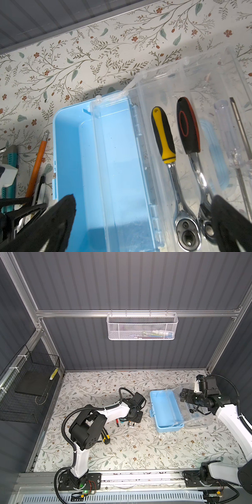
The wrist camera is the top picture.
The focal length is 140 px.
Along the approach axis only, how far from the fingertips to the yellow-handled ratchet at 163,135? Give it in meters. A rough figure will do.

About 0.08m.

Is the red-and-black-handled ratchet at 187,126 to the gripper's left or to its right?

Right.

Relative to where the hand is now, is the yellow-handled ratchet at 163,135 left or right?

Right.

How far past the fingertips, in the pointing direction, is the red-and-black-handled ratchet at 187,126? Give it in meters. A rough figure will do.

About 0.08m.

